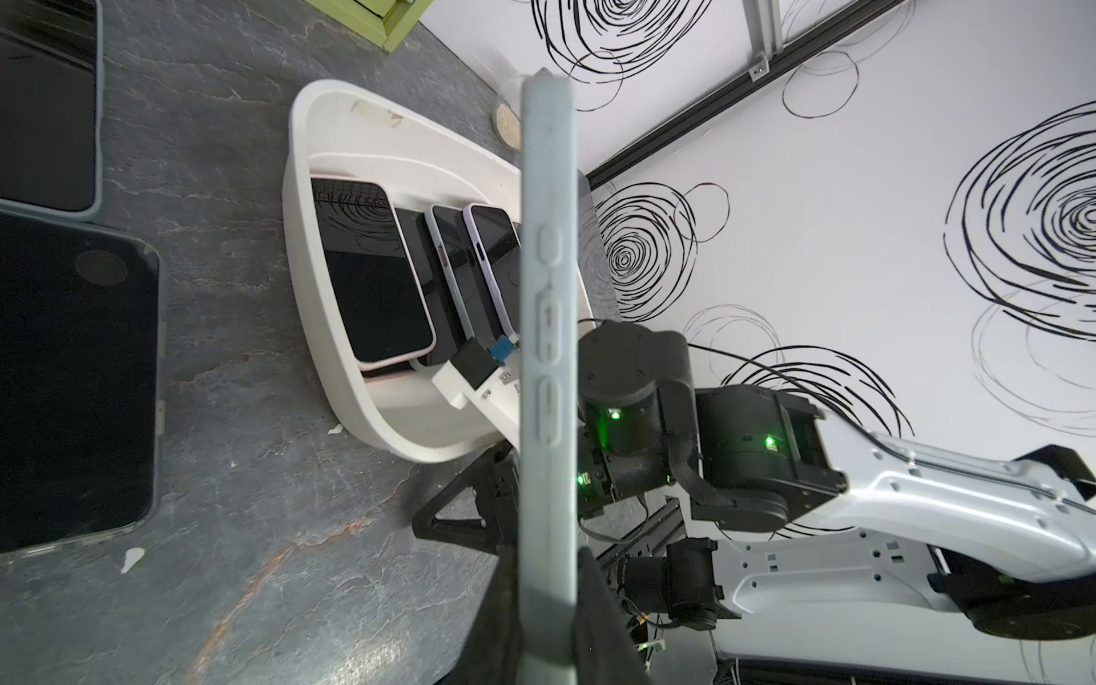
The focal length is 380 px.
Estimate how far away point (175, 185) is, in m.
0.249
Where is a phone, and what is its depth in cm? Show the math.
Position in the image: (371, 269)
Endpoints: (341, 177), (399, 361)
Apparent size = sqrt((399 - 341)**2 + (361 - 177)**2) = 193 px
True size ~ 15.2 cm
Distance from the camera = focal length * true size / apparent size = 380 * 15.2 / 193 = 29.9 cm
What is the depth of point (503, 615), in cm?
6.9
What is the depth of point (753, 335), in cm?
75.2
